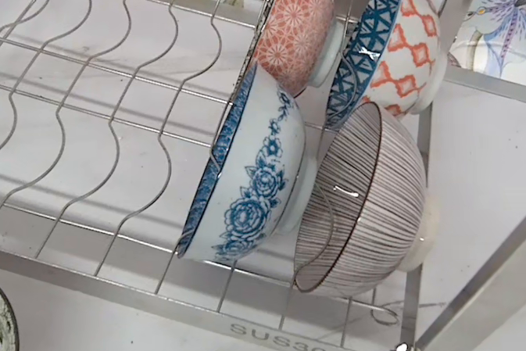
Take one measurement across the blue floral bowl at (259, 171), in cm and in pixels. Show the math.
True size ≈ 9.3 cm
Opposite edges: (227, 263), (288, 94)
Apparent size = sqrt((288 - 227)^2 + (263 - 94)^2) = 180 px
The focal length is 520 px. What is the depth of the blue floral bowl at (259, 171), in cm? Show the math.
Depth = focal length * true size / apparent size = 520 * 9.3 / 180 = 26.9 cm
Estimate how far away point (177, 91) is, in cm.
45.1
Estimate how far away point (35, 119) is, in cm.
42.1
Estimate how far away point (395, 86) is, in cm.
33.7
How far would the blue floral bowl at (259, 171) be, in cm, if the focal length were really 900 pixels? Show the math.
Depth = focal length * true size / apparent size = 900 * 9.3 / 180 = 46.5 cm
